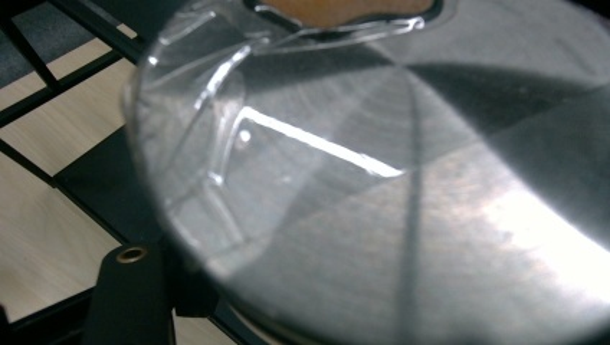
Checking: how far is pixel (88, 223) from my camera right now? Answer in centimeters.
The depth is 31.5 centimeters.

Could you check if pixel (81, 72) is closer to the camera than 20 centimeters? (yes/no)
no

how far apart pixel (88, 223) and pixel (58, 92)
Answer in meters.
approx 0.134 meters

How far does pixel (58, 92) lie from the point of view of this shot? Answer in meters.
Around 0.252 meters.

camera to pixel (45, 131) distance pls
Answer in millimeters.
It's 354 millimeters away.

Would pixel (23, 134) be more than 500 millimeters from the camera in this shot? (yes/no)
no

